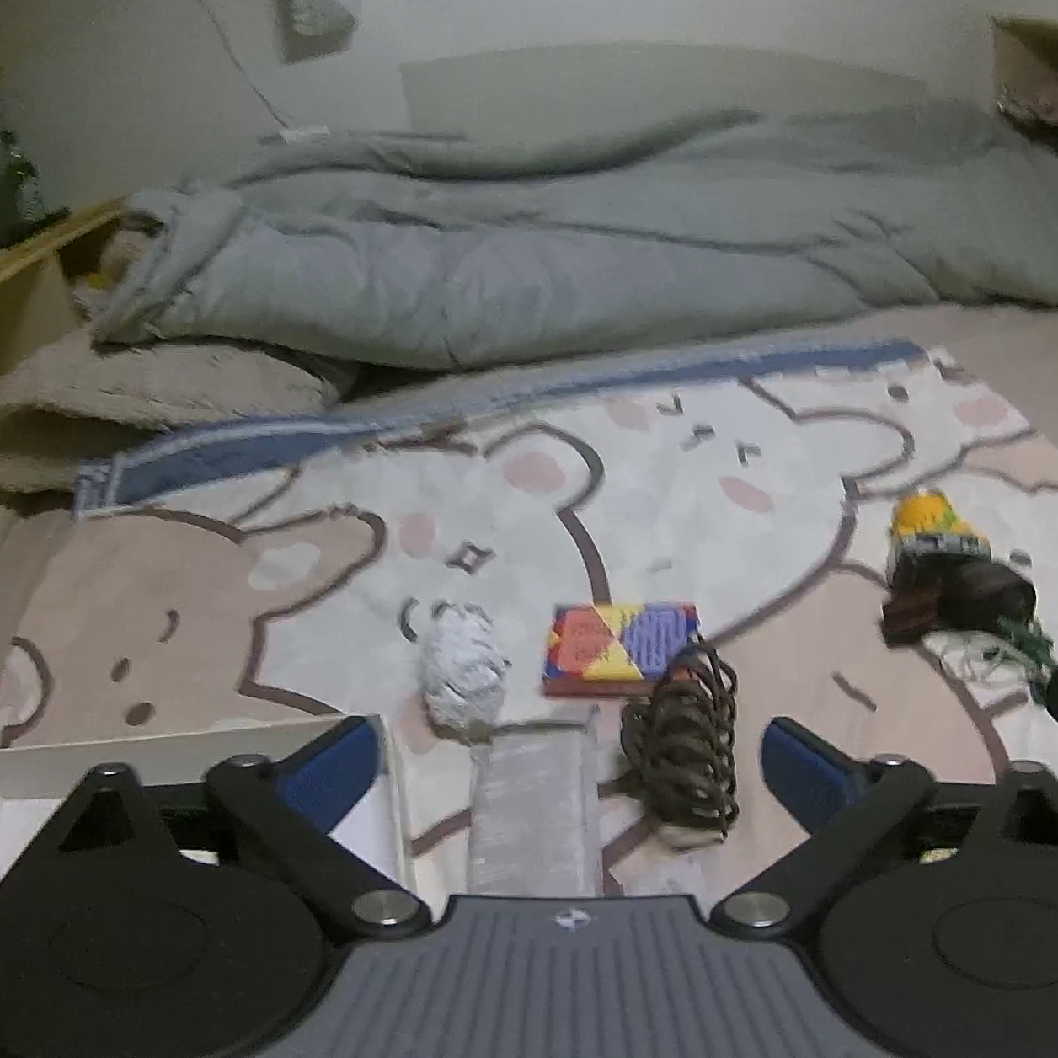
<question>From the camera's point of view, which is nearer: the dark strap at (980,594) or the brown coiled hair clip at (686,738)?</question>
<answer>Looks like the brown coiled hair clip.</answer>
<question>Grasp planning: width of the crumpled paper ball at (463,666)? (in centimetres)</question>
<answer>About 5.2 cm.</answer>
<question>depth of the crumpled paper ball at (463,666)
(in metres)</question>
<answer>0.345 m or so.</answer>
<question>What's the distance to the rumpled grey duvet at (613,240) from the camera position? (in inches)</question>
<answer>It's roughly 27.4 in from the lens.</answer>
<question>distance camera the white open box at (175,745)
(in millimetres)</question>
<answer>I'd estimate 293 mm.</answer>
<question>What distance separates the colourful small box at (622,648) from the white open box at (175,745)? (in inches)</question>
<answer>It's about 10.5 in.</answer>
